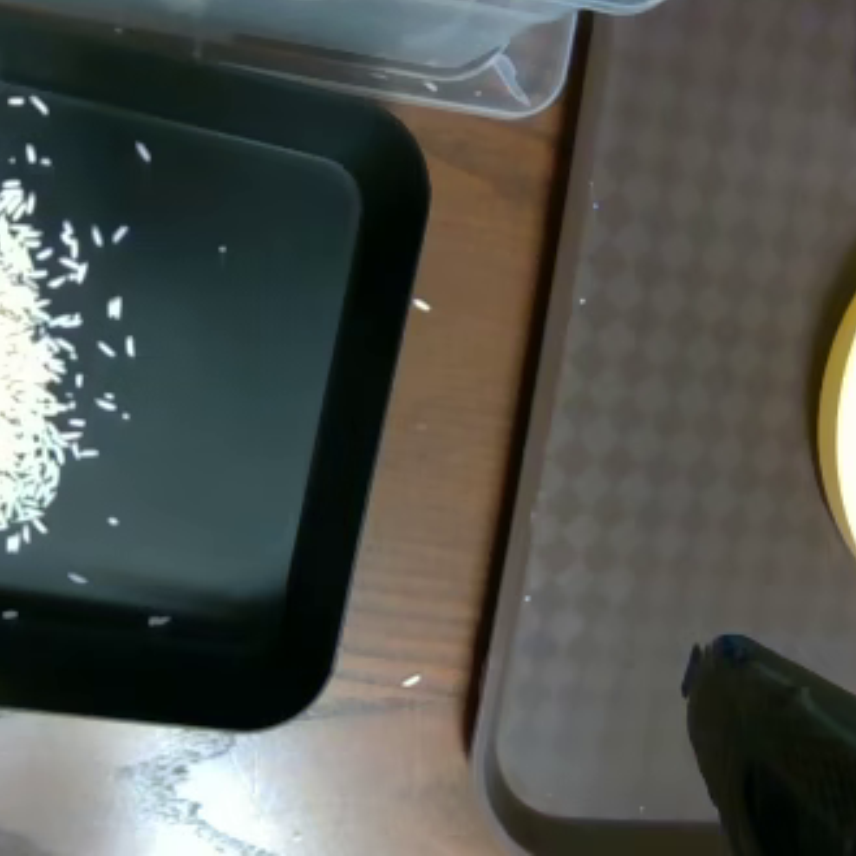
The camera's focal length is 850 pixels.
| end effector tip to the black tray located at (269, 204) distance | 20 cm |
